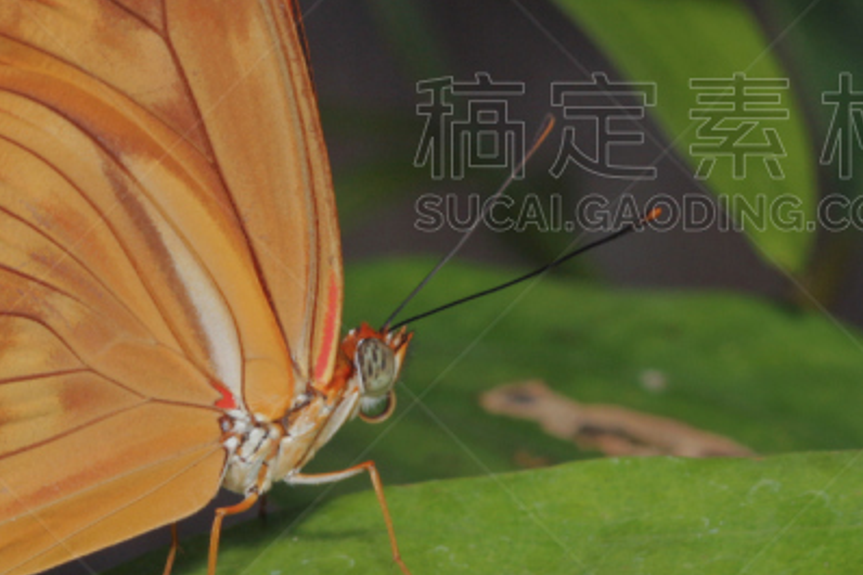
**Please, the length of the dried debris on leaf at [606, 424]?**
17 millimeters

